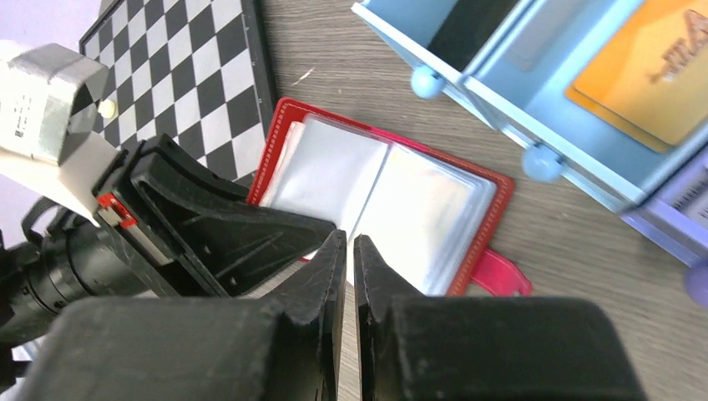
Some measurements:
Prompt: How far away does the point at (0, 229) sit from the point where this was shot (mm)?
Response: I'd estimate 539 mm.

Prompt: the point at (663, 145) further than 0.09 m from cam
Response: yes

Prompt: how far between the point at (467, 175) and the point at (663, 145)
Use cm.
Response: Approximately 9.0 cm.

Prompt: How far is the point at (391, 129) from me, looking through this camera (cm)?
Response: Close to 24.9 cm.

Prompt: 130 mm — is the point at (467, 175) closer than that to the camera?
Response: no

